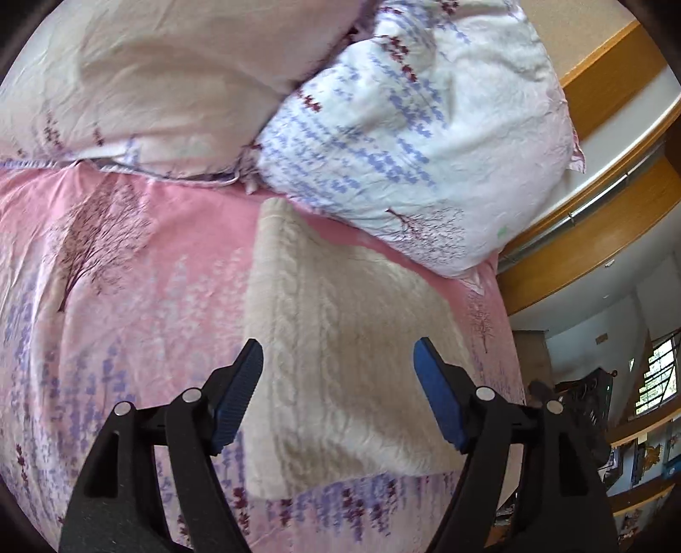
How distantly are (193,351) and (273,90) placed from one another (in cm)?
22.8

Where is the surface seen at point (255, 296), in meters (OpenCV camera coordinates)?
(-0.053, 0.012, 0.160)

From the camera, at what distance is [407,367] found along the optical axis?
21.1cm

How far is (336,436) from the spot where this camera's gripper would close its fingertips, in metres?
0.074

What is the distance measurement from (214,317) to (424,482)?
10.71 inches

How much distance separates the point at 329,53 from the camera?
0.169 m

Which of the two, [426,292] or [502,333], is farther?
[502,333]

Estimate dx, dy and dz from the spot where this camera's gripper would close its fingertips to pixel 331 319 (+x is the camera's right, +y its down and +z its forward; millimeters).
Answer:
(-5, -4, 61)

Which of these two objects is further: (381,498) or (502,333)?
(502,333)

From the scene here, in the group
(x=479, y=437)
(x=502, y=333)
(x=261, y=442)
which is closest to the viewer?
(x=479, y=437)

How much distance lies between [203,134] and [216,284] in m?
0.128

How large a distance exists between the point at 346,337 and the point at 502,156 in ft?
0.828

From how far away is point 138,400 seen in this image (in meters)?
0.123

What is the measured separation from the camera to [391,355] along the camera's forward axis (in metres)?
0.209

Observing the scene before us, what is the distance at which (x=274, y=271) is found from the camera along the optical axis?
0.582 ft

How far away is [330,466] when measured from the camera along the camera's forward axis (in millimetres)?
141

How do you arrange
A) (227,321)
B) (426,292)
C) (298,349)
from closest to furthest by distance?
(298,349), (227,321), (426,292)

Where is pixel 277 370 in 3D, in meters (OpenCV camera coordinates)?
(-0.037, 0.055, 0.147)

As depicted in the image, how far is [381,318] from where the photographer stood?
0.732 feet

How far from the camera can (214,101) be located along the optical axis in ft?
0.514

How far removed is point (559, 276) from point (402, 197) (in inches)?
61.77

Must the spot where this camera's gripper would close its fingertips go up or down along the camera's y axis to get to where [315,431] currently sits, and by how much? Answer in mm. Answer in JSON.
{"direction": "down", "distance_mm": 62}

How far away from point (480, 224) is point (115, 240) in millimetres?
382

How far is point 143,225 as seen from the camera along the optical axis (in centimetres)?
17.4

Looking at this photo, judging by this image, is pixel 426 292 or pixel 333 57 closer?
pixel 333 57

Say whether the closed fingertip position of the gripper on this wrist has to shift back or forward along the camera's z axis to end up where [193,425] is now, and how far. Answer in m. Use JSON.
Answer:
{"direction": "back", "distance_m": 0.075}

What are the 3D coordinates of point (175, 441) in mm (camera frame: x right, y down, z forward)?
(-43, 43, 49)
